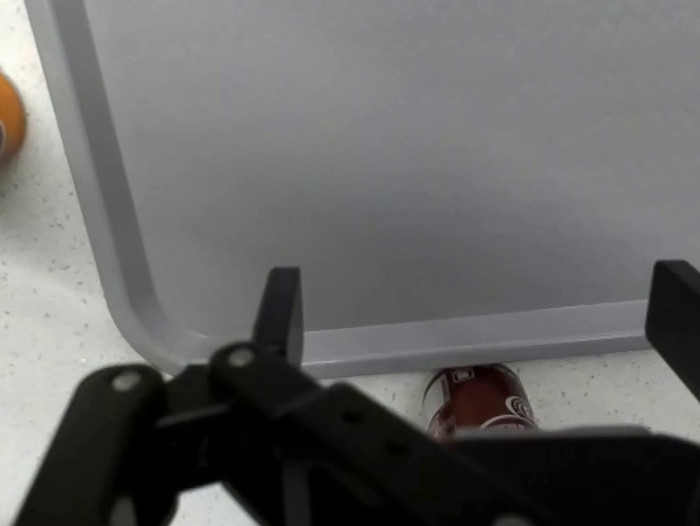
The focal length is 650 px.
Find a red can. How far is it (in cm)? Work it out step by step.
Location: (476, 400)
Edge pixels: (422, 406), (526, 394)
Span in the image = sqrt((526 - 422)**2 + (406 - 394)**2) = 105 px
Actual span ~ 5.5 cm
Distance = focal length * actual span / span in the image = 650 * 5.5 / 105 = 34.0 cm
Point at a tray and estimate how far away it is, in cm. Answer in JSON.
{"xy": [464, 105], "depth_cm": 30.6}
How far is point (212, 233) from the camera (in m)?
0.33
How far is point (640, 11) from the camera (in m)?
0.29
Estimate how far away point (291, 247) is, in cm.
33.2
